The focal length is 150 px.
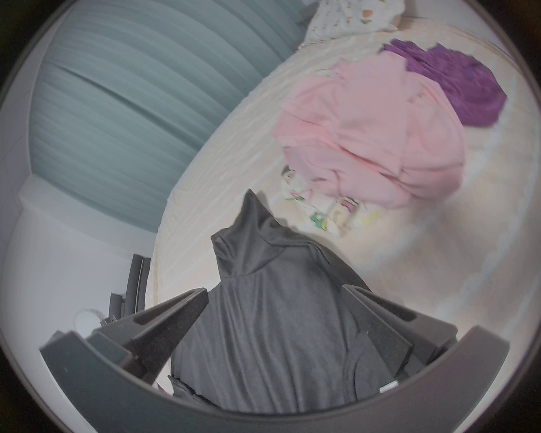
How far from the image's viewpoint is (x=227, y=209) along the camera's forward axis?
1.104ft

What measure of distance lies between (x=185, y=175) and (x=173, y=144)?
0.497 metres

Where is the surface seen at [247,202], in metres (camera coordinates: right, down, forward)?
(-0.039, -0.025, 0.250)

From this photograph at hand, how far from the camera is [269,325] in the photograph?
0.160m

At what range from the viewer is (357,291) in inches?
2.96

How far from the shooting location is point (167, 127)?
102.6 cm

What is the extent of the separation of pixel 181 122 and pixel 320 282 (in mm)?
1526

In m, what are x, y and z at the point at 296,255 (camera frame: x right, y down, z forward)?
(0.033, 0.048, 0.175)

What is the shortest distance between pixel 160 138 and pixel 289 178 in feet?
5.111

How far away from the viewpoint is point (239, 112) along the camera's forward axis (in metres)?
0.696

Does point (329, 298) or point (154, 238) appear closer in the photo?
point (329, 298)

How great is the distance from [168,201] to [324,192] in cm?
144.5

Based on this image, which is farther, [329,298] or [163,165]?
[163,165]

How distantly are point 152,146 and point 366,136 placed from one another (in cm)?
171.3

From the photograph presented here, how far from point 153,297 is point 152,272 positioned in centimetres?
17.8

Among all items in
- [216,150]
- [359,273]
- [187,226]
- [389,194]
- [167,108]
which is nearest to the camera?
[389,194]

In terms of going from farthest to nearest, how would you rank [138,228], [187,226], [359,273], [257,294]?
[138,228], [187,226], [257,294], [359,273]

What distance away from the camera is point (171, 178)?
1.445m

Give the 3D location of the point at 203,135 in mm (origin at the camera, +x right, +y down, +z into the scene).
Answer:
(-629, -758, 1186)

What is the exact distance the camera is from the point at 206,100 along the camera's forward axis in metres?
0.960

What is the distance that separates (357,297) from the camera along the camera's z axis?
70 mm

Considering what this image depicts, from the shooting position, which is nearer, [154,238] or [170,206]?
[170,206]

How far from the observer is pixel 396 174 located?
0.091m
